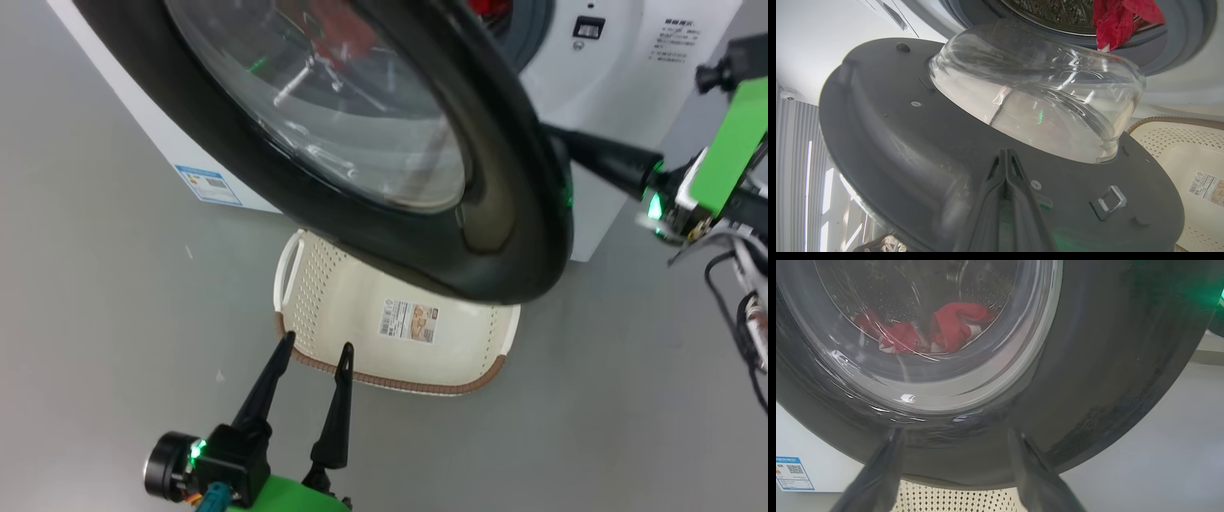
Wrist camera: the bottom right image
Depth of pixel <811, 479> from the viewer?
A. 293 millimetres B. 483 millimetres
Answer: B
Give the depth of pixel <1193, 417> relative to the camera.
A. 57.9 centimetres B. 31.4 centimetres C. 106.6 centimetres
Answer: C
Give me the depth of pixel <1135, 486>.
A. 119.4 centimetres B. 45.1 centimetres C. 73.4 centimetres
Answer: C
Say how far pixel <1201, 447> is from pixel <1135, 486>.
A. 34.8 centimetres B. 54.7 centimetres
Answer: A
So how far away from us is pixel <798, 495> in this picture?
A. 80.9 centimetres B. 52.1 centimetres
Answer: B
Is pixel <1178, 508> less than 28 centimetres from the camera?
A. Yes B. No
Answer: B
